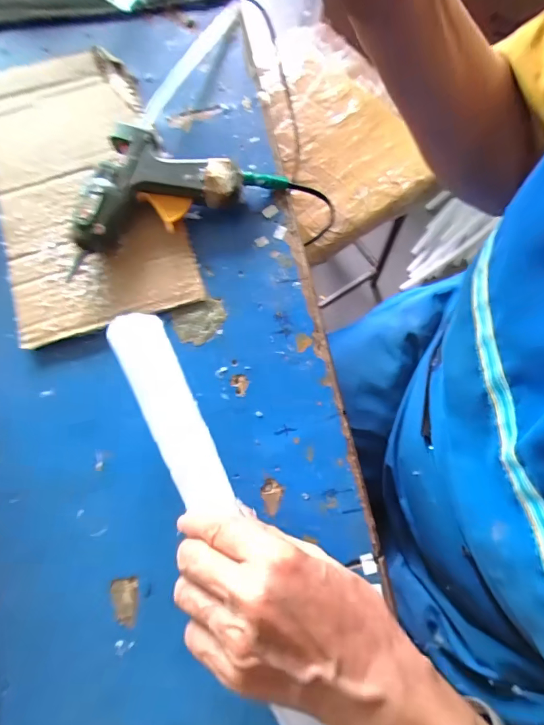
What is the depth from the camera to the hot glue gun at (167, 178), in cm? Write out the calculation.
Edge pixels: (70, 268), (242, 185)
True size across the line of sight: about 15.5 cm
Size in pixels = sqrt((242 - 70)^2 + (268 - 185)^2) = 191 px
Focal length: about 400 px
Distance = focal length * true size / size in pixels = 400 * 15.5 / 191 = 32.5 cm
